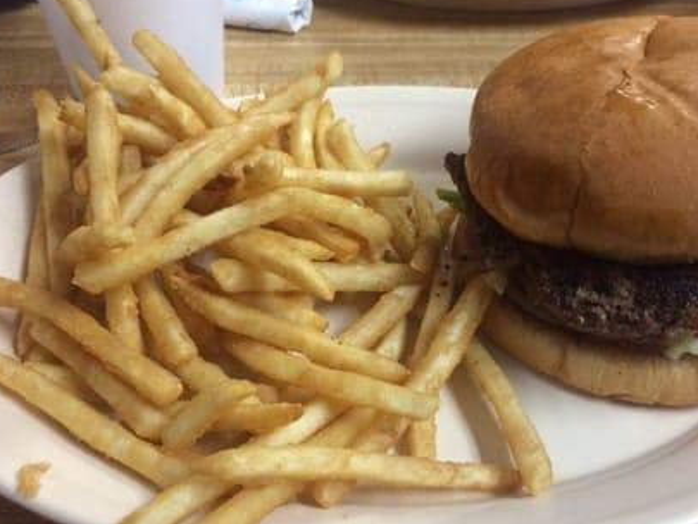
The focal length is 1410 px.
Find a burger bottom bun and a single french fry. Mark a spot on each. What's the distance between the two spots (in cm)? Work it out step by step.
Burger bottom bun: pixel (655, 368), depth ~ 45.4 cm
Single french fry: pixel (352, 467), depth ~ 39.5 cm
Gap across the image ~ 9.9 cm
Depth gap = 45.4 - 39.5 = 5.9 cm
Distance = sqrt(gap across the image**2 + depth gap**2) = sqrt(9.9**2 + 5.9**2) = 11.5 cm
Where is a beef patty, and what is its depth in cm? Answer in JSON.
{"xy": [640, 285], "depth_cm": 44.4}
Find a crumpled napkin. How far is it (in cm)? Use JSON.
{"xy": [266, 9], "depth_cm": 71.4}
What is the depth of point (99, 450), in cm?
40.9
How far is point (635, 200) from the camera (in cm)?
42.8
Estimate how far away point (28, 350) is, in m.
0.45
